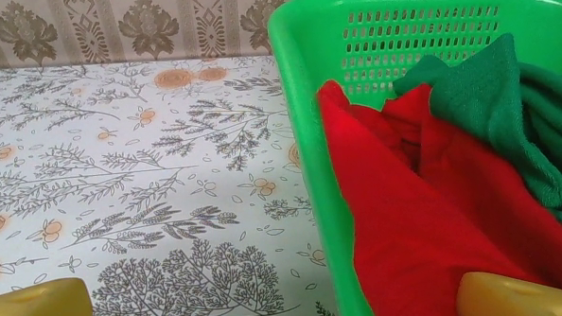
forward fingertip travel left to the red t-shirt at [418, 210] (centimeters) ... 2.4
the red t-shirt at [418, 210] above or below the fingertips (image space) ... above
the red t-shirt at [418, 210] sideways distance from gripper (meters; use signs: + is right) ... 0.044
